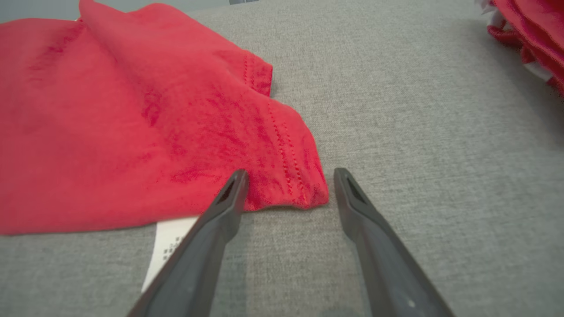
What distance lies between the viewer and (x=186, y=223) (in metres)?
0.101

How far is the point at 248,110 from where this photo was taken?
111mm

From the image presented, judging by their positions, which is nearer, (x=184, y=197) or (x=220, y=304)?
(x=220, y=304)

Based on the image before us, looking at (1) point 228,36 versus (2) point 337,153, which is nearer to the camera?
(2) point 337,153

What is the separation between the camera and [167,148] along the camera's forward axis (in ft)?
0.403

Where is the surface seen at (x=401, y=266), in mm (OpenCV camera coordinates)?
(34, 31, 62)

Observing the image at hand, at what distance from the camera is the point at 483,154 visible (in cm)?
10.7

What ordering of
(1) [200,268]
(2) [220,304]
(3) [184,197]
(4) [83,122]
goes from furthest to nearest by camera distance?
1. (4) [83,122]
2. (3) [184,197]
3. (2) [220,304]
4. (1) [200,268]

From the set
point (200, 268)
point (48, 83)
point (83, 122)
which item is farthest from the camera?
point (48, 83)

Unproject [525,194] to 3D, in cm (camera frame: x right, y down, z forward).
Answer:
(11.2, 1.7, 9.5)

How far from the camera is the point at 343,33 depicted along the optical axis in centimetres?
18.5

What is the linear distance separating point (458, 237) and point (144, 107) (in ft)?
0.600

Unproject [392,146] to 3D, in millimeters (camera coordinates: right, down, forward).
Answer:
(58, -6, 114)

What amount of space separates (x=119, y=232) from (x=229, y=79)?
94 millimetres

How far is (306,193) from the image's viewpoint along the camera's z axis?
0.320 ft

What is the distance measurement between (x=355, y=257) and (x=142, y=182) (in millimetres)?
109

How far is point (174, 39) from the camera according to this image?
158 mm

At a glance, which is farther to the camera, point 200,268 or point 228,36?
point 228,36

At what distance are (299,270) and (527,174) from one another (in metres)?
0.118

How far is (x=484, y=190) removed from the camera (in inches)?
3.84

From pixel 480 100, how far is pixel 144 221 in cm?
19.8

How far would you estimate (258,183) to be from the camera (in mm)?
105

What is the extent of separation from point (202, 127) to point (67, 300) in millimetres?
98
